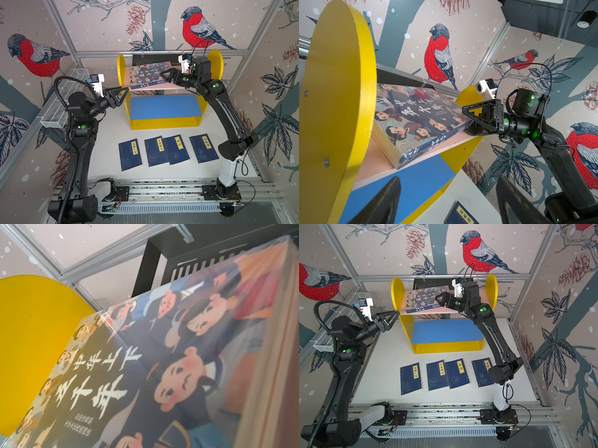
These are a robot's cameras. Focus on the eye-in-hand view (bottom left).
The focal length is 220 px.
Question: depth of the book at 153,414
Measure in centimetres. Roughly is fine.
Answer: 11

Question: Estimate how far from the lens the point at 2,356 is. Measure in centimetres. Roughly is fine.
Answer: 24

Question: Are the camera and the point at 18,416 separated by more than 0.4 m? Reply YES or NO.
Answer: NO

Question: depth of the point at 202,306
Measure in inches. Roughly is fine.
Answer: 5

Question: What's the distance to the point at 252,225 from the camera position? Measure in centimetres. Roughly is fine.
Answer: 30

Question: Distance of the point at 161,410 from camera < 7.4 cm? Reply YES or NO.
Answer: NO

